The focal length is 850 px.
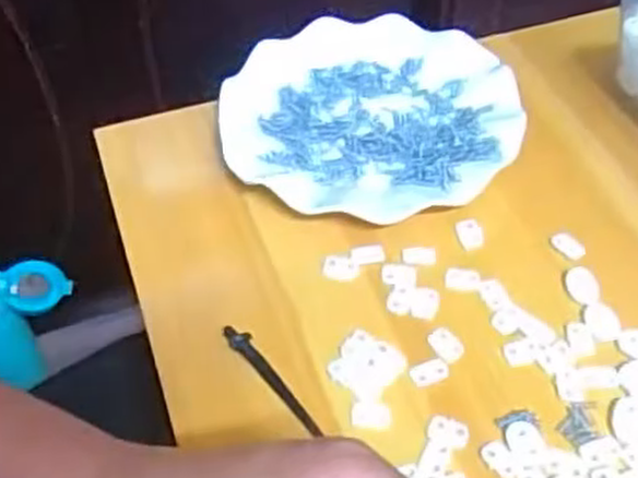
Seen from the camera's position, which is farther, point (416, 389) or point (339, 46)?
point (339, 46)

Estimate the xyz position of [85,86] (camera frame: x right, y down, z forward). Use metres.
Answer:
(-0.223, -0.145, 0.823)

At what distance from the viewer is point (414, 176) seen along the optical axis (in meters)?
0.510

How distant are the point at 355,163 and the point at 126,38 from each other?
36.8 centimetres

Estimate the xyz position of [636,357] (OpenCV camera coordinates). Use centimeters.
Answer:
(16.0, 6.0, 42.6)

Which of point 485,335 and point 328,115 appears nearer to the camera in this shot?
point 485,335

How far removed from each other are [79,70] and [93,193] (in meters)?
0.127

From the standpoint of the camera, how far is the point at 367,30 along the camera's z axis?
58.7 centimetres

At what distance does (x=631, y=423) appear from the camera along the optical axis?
40.3 cm

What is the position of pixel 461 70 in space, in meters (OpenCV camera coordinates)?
(0.095, -0.113, 0.570)

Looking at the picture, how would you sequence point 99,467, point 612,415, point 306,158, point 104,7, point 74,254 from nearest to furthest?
1. point 99,467
2. point 612,415
3. point 306,158
4. point 104,7
5. point 74,254

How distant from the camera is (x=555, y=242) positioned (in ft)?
1.577

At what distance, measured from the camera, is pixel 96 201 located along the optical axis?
2.883 feet

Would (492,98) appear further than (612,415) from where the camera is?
Yes

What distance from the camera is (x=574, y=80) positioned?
58.1 centimetres

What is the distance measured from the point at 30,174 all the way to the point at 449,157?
1.629 feet

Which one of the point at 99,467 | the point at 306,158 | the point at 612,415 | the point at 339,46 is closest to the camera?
the point at 99,467

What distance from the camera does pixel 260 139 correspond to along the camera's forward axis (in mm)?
528

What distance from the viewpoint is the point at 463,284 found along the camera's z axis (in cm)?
46.5

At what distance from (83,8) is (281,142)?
0.340 metres

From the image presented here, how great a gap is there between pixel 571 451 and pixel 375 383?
98mm

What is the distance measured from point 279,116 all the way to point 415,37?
4.59 inches

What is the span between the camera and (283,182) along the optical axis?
0.491 m
